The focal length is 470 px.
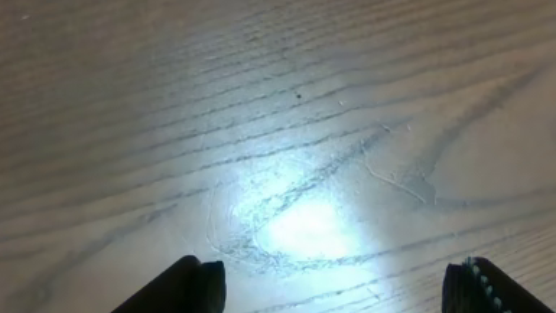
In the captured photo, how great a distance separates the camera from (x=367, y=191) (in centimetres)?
23.8

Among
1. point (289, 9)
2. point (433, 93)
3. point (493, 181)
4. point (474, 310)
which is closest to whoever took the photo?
point (474, 310)

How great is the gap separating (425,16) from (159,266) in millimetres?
175

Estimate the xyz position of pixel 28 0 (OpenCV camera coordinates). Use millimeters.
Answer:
(-96, -61, 190)

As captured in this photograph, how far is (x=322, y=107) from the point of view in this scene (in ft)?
0.72

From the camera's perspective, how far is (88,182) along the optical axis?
221 mm

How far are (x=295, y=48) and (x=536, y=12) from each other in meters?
0.12

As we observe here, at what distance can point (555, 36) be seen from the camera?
0.22 metres

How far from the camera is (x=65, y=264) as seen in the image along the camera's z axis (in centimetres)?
23.4

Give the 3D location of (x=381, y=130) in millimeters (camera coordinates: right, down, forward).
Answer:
(51, -13, 227)

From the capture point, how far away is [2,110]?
0.20 m

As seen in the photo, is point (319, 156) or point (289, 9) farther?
point (319, 156)

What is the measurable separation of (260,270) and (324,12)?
13.3 centimetres

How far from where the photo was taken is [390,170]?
235 millimetres

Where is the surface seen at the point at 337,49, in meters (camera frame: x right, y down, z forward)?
(0.027, -0.049, 0.209)

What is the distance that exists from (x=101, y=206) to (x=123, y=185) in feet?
0.05

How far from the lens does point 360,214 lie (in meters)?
0.24

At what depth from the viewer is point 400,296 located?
266 millimetres

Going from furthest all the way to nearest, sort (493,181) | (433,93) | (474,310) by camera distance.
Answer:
(493,181) > (433,93) > (474,310)

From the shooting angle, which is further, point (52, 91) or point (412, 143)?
point (412, 143)

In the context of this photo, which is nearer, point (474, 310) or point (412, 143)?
point (474, 310)

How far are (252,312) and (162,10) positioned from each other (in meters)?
0.16

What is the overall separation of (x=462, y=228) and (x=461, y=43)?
0.340 ft
